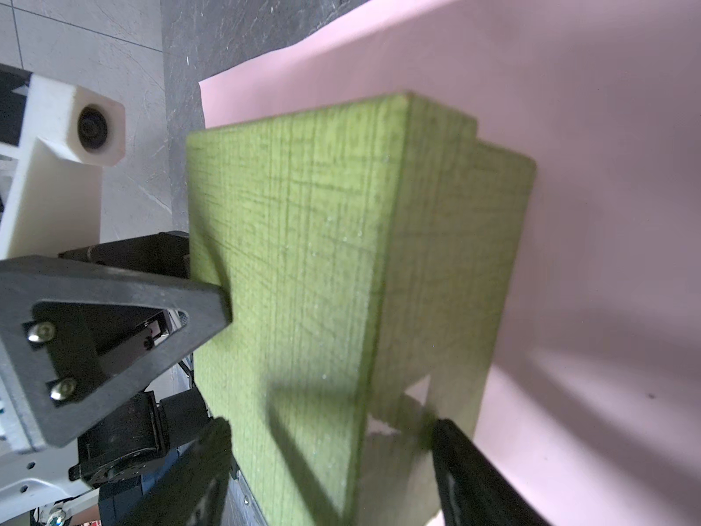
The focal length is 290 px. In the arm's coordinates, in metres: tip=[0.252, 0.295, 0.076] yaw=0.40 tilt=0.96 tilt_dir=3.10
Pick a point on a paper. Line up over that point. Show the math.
Paper: at (624, 428)
Going straight down, the gripper lands at: (330, 431)
Offset right in the image ≈ 0.060 m
Offset up in the image ≈ 0.006 m
Image right, in the arm's axes = (cos(yaw), sin(yaw)) = (cos(0.40), sin(0.40)) = (0.921, 0.389)
Image up, in the arm's axes = (-sin(yaw), cos(yaw)) = (-0.389, 0.921)
Move = offset right × image right + offset up × image up = 0.060 × (0.921, 0.389) + 0.006 × (-0.389, 0.921) = (0.053, 0.029) m
Goal = tip + move = (0.252, 0.295) + (0.053, 0.029) = (0.305, 0.324) m
Distance to move = √(0.053² + 0.029²) = 0.060 m
Lined up before moving (within 0.02 m)? 0.060 ≥ 0.02, so no
